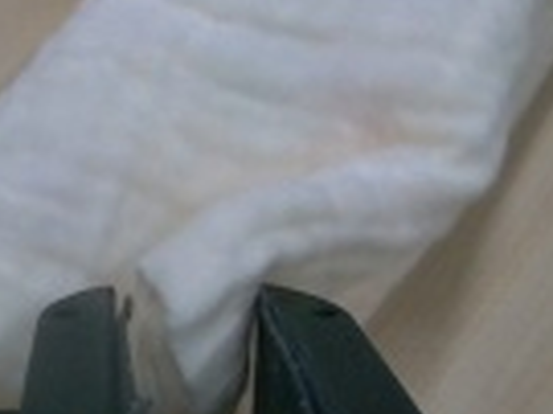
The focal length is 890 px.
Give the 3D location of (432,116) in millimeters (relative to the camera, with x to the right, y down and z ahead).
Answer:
(21, -12, 134)

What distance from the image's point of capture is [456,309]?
0.15 m

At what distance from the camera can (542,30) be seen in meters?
0.16

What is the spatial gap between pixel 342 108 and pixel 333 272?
0.03m

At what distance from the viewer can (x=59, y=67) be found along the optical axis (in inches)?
5.26

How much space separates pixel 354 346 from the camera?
0.294ft

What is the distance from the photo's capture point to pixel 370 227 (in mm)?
119

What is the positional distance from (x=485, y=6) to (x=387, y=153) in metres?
0.04

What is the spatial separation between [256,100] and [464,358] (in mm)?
50

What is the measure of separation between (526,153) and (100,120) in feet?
0.26

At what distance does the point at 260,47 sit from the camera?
141mm

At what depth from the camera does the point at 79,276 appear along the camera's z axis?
0.11 metres

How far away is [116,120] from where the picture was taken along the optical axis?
127 millimetres

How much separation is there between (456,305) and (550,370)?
0.054 feet

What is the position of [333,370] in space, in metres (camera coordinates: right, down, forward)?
(0.005, 0.015, 0.085)

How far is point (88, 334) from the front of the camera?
88mm

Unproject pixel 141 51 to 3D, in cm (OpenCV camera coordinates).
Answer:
(-2.1, -2.4, 13.8)

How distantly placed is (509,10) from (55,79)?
73 millimetres
